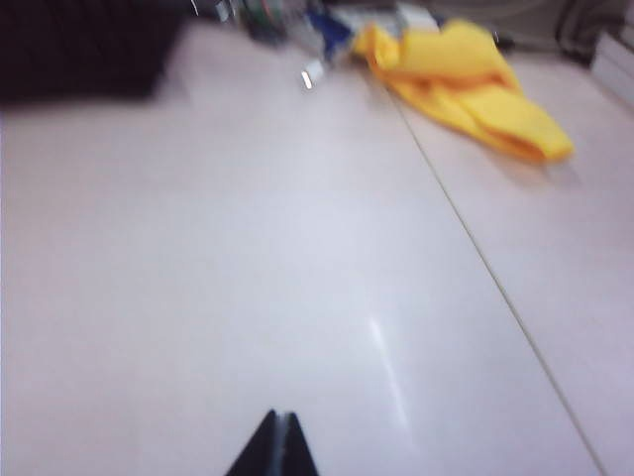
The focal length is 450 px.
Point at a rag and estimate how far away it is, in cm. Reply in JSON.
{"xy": [466, 88], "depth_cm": 45.3}
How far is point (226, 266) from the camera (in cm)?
27.0
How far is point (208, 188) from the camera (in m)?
0.318
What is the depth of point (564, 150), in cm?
37.8
